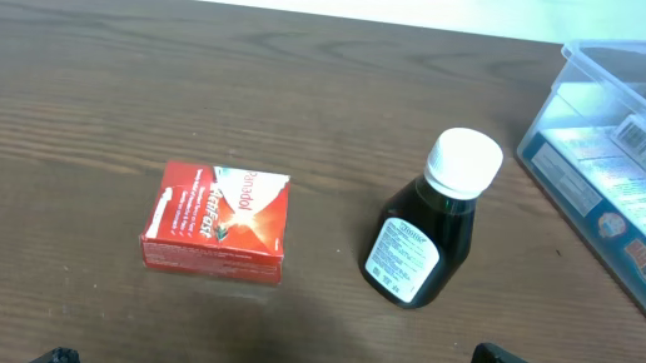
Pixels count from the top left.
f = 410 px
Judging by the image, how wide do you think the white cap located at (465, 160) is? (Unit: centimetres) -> 3.0 centimetres
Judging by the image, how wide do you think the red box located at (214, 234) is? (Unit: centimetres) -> 8.0 centimetres
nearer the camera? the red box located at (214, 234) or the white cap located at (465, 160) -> the white cap
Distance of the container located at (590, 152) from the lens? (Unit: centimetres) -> 30.7 centimetres
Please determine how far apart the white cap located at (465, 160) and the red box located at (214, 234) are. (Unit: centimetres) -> 13.9 centimetres
